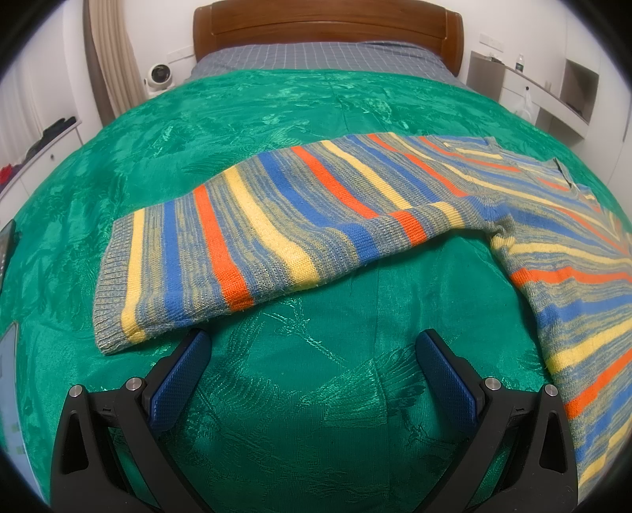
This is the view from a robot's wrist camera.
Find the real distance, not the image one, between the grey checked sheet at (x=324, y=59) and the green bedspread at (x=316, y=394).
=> around 127.2 cm
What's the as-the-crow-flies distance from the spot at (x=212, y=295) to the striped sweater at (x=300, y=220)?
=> around 6.0 cm
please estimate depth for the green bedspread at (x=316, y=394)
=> around 7.6 cm
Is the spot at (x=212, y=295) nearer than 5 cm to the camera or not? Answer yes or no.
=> no
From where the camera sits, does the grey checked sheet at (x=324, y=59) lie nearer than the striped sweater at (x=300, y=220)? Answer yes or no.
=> no
